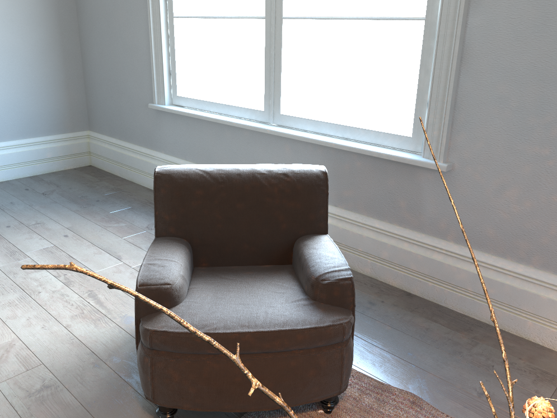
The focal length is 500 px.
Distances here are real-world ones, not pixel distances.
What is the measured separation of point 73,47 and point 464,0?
3875 mm

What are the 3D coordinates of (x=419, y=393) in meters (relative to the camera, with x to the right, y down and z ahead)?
(0.58, 0.76, 2.04)

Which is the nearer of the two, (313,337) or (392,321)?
(313,337)

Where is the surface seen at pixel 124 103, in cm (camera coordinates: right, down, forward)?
(-141, -96, 455)

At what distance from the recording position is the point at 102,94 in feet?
15.7

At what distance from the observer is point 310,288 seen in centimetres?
187

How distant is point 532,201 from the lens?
229 centimetres

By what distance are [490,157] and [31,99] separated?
4112 mm

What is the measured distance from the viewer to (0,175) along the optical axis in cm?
459

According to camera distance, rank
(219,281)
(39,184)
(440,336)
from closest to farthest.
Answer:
1. (219,281)
2. (440,336)
3. (39,184)

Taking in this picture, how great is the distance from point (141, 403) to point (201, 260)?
2.09 ft

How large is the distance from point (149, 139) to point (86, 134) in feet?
3.63

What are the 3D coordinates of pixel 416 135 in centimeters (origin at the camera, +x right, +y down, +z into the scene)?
(74, -39, 265)

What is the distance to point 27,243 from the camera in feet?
10.9

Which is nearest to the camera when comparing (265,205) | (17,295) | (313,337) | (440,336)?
(313,337)

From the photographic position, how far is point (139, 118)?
14.5ft

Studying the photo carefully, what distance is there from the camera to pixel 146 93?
14.0ft

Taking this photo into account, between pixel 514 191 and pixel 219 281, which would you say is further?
pixel 514 191

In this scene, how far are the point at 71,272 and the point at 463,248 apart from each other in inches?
88.0

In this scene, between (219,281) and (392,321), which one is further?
(392,321)

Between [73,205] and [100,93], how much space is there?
1336 mm

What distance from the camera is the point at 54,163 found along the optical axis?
194 inches

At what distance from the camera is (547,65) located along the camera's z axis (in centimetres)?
211
